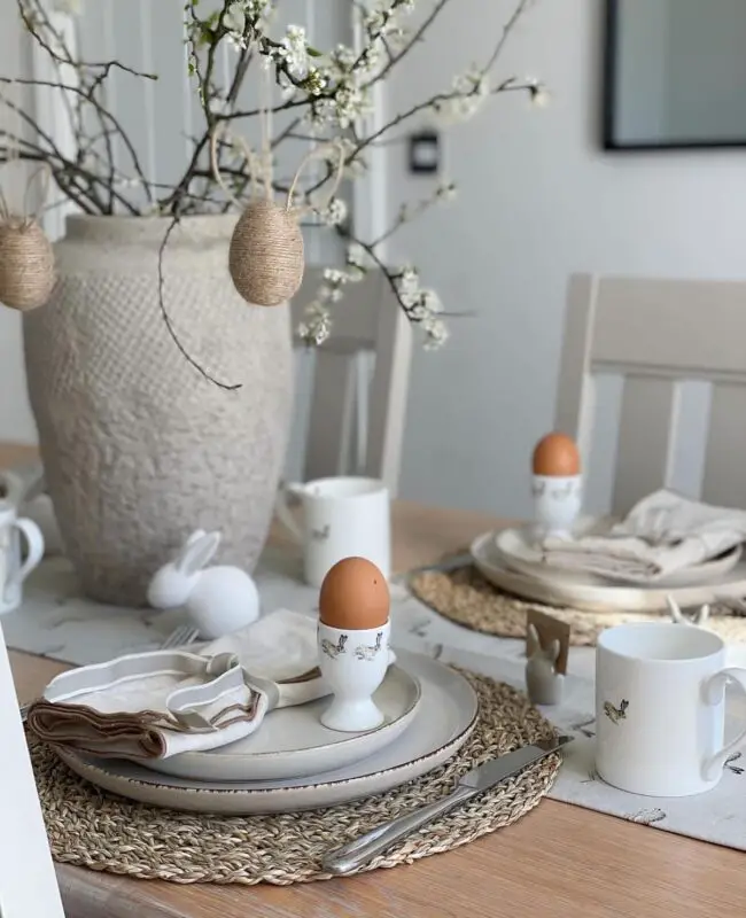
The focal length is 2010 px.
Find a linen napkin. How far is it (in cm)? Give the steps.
Position in the image: (184, 692)
Endpoints: (32, 731), (315, 660)
Size in pixels = √((315 - 32)² + (731 - 660)²) = 292 px
Physical size ≈ 20.8 cm
Depth = focal length · physical size / size in pixels = 2010 · 20.8 / 292 = 143.2 cm
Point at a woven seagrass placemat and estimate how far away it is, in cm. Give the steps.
Position in the image: (292, 835)
Endpoints: (53, 849), (553, 776)
Size in pixels = √((553 - 53)² + (849 - 776)²) = 505 px
Physical size ≈ 33.2 cm
Depth = focal length · physical size / size in pixels = 2010 · 33.2 / 505 = 132.1 cm
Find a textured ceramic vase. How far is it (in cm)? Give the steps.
Position in the image: (155, 398)
Endpoints: (141, 601), (148, 219)
Size in pixels = √((148 - 141)² + (601 - 219)²) = 382 px
Physical size ≈ 32.9 cm
Depth = focal length · physical size / size in pixels = 2010 · 32.9 / 382 = 173.1 cm
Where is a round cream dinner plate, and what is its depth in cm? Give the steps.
Position in the image: (323, 788)
Endpoints: (92, 782), (474, 723)
Size in pixels = √((474 - 92)² + (782 - 723)²) = 387 px
Physical size ≈ 26.0 cm
Depth = focal length · physical size / size in pixels = 2010 · 26.0 / 387 = 135.0 cm
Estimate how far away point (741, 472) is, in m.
2.086
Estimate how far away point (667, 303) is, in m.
2.099
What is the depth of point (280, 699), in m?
1.445
